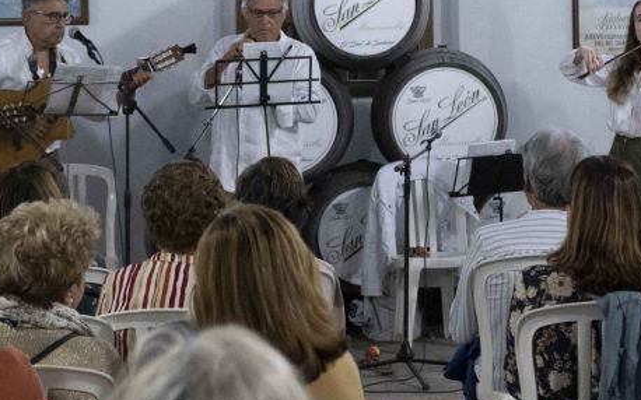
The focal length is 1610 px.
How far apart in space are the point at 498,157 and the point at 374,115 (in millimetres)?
1433

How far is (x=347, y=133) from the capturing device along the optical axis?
323 inches

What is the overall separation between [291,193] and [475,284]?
2.21 feet

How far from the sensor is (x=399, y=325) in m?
7.97

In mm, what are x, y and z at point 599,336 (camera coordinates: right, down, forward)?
(655, 320, 3764)

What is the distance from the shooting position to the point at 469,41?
8688mm

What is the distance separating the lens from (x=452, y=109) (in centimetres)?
815

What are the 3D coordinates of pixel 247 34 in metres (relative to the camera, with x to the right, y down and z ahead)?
(-0.34, -0.78, 7.56)

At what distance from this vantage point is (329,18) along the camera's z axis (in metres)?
8.11

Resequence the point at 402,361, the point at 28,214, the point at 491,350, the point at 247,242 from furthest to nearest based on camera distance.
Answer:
the point at 402,361
the point at 491,350
the point at 28,214
the point at 247,242

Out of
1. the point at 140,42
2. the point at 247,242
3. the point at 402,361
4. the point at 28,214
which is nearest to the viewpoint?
the point at 247,242

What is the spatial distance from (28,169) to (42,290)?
4.02ft

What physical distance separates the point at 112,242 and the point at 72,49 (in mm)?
1017

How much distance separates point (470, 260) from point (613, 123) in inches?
128

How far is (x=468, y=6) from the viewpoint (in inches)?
343

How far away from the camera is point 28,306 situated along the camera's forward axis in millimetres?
3237

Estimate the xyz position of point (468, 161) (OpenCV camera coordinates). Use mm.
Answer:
(718, -187, 7825)

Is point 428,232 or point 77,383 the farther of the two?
point 428,232

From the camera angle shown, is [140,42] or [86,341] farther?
[140,42]

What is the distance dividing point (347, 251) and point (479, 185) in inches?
53.8

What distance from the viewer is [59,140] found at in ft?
24.6

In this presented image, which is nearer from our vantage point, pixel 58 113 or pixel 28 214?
pixel 28 214

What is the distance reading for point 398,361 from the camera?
6.94 m
